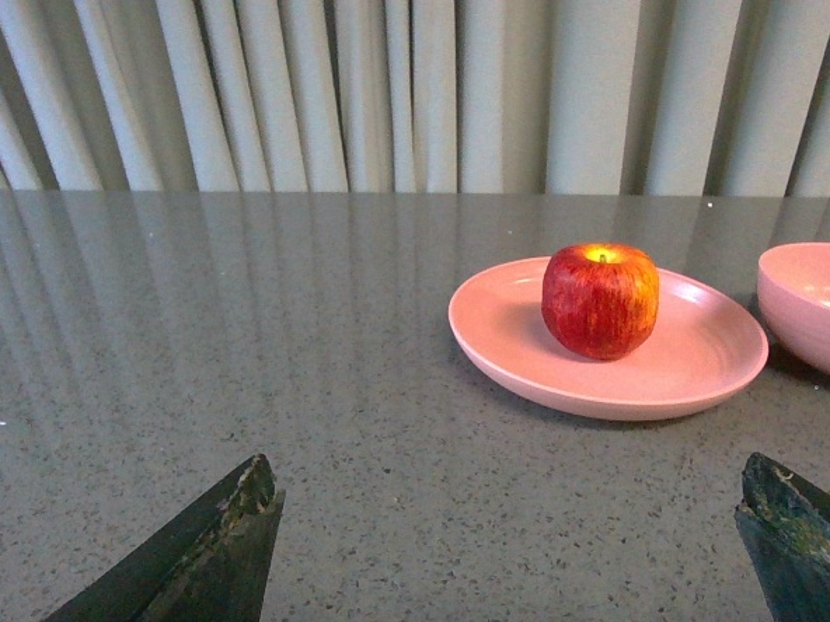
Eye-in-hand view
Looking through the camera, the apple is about 31.5 cm away.
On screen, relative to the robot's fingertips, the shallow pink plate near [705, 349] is higher.
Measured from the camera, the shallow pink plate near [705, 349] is 35.6 cm away.
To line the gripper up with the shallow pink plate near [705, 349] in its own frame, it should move 15.6 cm right and 11.1 cm down.
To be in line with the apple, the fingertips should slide 7.6 cm right.
